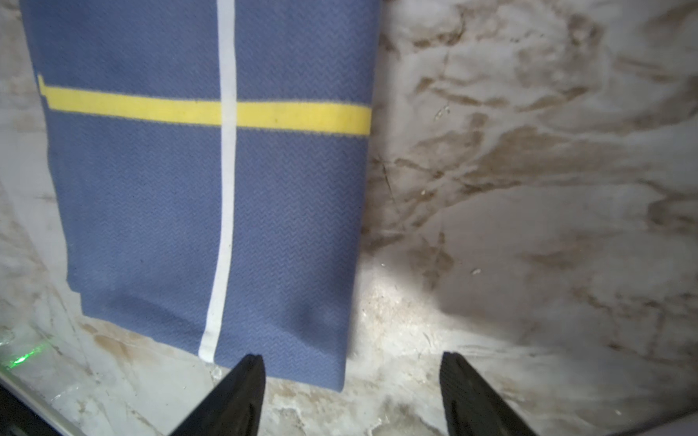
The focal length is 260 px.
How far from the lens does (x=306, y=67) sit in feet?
0.29

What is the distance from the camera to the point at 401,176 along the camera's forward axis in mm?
103

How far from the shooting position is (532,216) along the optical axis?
95mm

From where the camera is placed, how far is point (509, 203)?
3.76 inches

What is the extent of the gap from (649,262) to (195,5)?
181 mm

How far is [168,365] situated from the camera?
0.541ft

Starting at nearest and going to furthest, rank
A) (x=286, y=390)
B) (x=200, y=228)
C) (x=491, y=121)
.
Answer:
(x=491, y=121), (x=200, y=228), (x=286, y=390)

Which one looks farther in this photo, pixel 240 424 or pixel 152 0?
pixel 152 0

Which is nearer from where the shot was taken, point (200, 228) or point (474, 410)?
point (474, 410)

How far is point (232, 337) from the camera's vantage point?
12.2 cm

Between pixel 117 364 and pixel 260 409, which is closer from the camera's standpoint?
pixel 260 409

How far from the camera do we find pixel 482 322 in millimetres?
108

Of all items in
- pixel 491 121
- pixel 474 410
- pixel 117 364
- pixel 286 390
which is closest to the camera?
pixel 474 410

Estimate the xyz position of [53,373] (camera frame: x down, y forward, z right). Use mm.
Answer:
(108, 201, -220)

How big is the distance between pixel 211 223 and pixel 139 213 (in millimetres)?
37

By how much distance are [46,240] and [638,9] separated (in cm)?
29.8

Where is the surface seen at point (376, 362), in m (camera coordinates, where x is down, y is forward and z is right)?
(0.064, 0.125, 0.013)

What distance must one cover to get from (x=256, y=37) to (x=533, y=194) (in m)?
0.11

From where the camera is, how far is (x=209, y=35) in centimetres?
9.7

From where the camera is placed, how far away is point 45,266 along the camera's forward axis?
0.18 meters

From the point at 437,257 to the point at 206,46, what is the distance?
0.12 meters

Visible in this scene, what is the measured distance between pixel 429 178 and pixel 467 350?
7.1 centimetres

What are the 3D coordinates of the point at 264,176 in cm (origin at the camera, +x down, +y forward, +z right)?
(-1.5, 10.2, -3.2)
